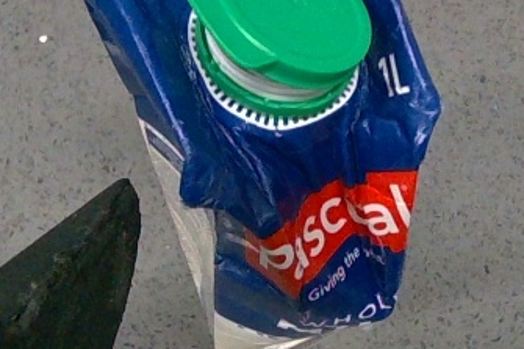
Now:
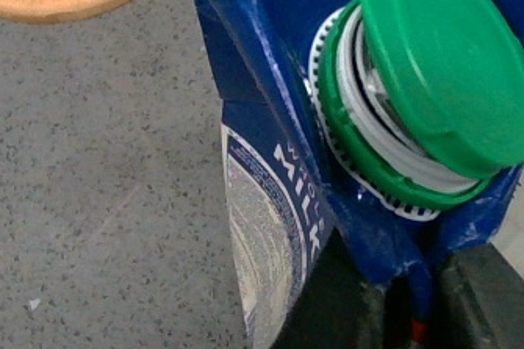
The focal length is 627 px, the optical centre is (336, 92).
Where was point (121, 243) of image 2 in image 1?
hidden
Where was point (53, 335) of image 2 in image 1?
hidden
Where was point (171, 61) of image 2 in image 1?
out of view
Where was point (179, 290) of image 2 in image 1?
hidden
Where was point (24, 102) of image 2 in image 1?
hidden
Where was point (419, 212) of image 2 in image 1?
on the gripper
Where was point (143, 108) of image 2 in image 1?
hidden
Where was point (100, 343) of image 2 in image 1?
hidden
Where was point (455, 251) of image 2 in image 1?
on the gripper
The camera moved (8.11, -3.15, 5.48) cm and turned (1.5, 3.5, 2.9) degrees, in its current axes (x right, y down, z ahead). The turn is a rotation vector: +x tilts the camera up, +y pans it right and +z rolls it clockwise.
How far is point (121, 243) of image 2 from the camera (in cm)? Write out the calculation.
In image 1: hidden, so can't triangulate
Estimated depth ≈ 26.0 cm
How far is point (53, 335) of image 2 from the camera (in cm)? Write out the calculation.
In image 1: hidden, so can't triangulate
Estimated depth ≈ 23.7 cm
